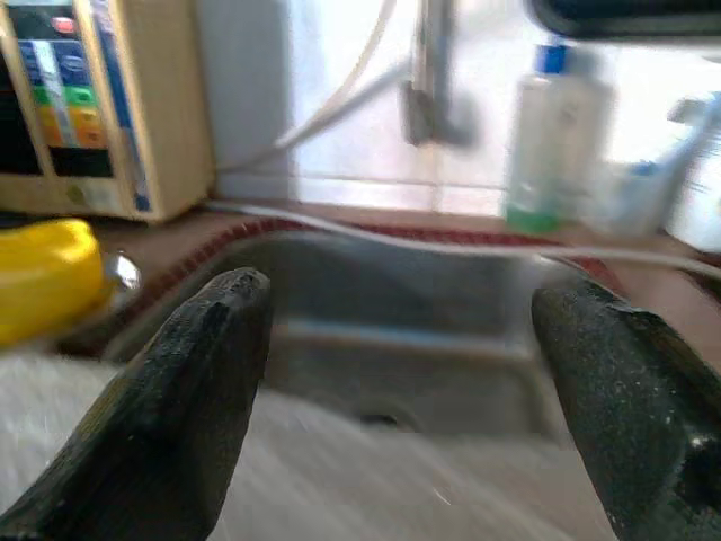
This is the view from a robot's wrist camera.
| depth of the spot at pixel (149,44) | 446mm |
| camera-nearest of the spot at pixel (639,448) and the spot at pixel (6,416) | the spot at pixel (639,448) |
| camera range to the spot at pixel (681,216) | 501mm |
